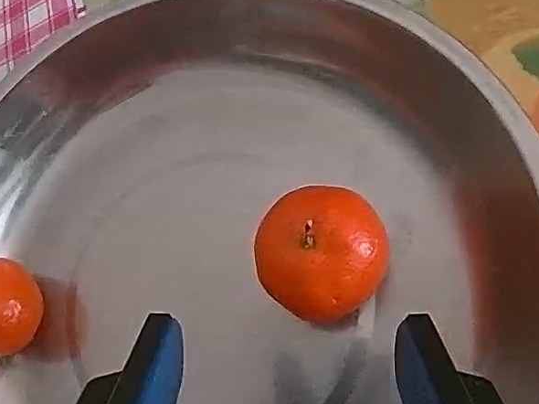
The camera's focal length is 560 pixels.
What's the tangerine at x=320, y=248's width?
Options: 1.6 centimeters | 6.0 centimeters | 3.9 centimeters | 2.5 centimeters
3.9 centimeters
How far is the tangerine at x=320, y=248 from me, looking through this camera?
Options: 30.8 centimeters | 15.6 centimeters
15.6 centimeters
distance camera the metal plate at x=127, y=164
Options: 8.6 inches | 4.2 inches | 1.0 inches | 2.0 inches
8.6 inches
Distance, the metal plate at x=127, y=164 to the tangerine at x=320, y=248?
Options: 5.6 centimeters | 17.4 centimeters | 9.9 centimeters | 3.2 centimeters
9.9 centimeters
